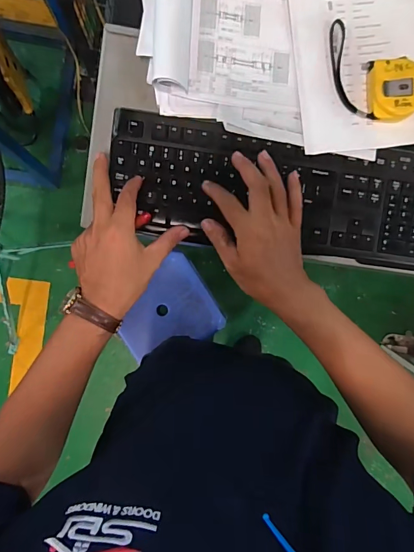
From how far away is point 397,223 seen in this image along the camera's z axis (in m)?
0.504

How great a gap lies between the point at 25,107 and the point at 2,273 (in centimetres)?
66.2

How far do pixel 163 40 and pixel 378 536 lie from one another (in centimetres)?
51.8

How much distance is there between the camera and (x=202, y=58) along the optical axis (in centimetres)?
48.3

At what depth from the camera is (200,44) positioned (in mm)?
485

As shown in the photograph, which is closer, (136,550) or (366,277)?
(136,550)

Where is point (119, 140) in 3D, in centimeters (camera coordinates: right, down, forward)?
(-11.1, -17.1, 48.7)

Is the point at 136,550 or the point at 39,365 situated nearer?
the point at 136,550

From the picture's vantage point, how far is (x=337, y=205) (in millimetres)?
501

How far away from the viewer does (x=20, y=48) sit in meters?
1.571

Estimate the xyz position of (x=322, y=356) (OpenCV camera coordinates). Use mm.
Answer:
(128, 90, 411)

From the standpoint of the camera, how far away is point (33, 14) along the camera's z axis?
66.30 inches

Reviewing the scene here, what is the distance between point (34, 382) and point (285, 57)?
50.2cm

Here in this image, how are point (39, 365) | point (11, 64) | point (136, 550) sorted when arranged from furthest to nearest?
point (11, 64) → point (39, 365) → point (136, 550)

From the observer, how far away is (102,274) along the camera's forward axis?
423 mm

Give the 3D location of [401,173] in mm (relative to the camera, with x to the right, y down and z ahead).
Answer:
(260, -136, 504)

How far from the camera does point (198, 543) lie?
0.219 m

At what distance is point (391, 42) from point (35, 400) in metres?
0.622

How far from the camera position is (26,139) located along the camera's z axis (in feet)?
5.278

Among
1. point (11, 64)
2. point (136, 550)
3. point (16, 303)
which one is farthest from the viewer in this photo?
point (16, 303)

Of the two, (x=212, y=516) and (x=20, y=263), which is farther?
(x=20, y=263)

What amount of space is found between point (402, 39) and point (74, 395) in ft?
1.995

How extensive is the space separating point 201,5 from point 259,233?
309mm
